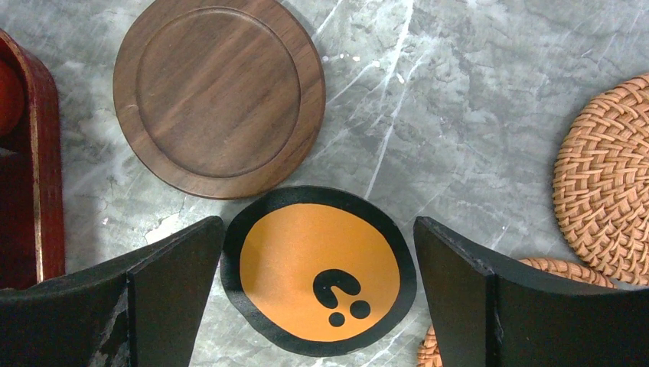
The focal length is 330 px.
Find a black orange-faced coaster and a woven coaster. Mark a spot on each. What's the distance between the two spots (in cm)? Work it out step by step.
Black orange-faced coaster: pixel (318, 277), depth: about 15.5 cm
Woven coaster: pixel (600, 196), depth: about 14.7 cm
Gap in the image plane: about 13.2 cm
Depth gap = 15.5 - 14.7 = 0.8 cm
Total distance = sqrt(gap in the image plane^2 + depth gap^2) = sqrt(13.2^2 + 0.8^2) = 13.2 cm
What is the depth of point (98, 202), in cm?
15.3
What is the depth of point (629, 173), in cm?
14.5
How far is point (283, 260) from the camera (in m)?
0.154
